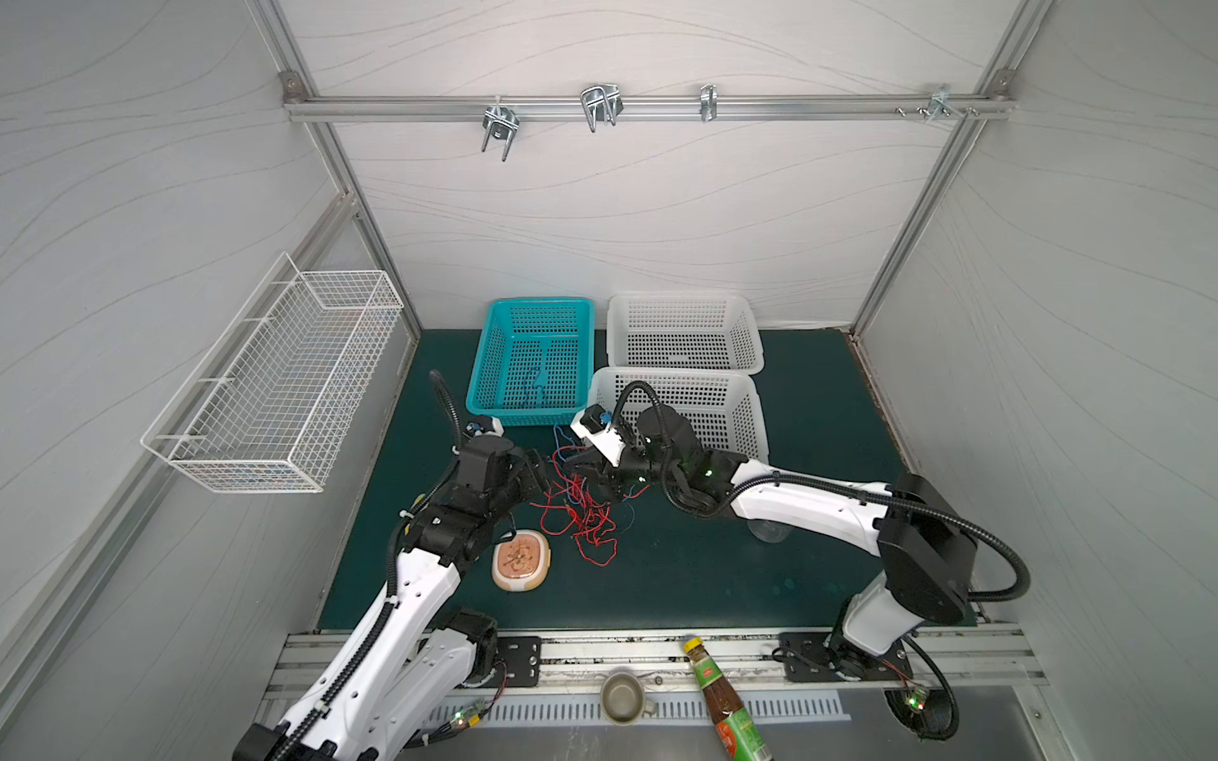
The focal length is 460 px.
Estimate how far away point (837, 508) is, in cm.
50.0
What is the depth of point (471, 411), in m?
0.963
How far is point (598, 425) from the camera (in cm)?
65.5
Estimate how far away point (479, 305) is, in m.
1.189
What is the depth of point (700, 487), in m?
0.610
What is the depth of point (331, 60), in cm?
78.7
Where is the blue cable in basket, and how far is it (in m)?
(549, 380), 1.134 m
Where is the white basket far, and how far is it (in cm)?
(711, 332), 123.3 cm
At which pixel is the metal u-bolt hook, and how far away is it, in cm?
(502, 122), 83.2 cm
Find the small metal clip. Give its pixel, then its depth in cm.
(708, 106), 80.3 cm
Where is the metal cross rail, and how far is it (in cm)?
(295, 108), 78.9 cm
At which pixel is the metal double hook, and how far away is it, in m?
(601, 103), 0.779 m
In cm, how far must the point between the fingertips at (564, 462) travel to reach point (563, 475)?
8.0
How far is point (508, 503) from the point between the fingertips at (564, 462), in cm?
12.8
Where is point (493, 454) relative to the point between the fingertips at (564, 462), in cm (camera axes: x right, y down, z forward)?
-6.9, -4.2, -16.4
